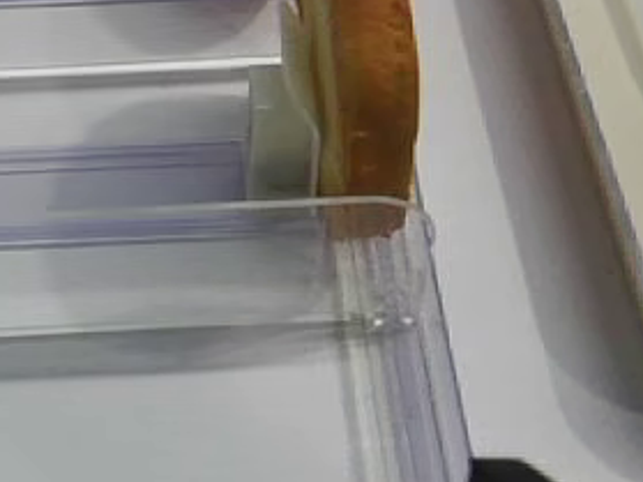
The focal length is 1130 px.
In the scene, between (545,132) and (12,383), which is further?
(545,132)

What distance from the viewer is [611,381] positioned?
36.5cm

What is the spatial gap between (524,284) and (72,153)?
0.163 metres

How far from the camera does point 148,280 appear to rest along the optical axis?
37.2cm

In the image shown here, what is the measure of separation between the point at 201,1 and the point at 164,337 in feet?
0.513

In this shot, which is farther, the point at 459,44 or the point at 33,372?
the point at 459,44

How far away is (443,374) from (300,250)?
63 millimetres

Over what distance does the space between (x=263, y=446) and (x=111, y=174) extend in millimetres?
118

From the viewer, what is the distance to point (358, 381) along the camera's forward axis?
13.99 inches

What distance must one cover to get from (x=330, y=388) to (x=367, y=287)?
0.039 meters

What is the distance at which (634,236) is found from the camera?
0.372 meters

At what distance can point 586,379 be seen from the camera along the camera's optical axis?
0.365 m

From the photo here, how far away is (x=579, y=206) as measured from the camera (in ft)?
1.324

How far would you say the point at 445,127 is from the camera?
0.420 metres

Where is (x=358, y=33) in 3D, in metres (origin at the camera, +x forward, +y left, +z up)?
(0.298, -0.009, 0.054)

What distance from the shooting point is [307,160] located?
0.348 metres

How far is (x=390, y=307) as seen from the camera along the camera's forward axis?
370mm

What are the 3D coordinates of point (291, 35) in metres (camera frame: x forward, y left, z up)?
(0.362, 0.010, 0.065)

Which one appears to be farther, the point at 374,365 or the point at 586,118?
the point at 586,118

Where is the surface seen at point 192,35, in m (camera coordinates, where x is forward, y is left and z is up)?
(0.440, 0.050, 0.080)

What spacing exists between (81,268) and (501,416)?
0.143 meters
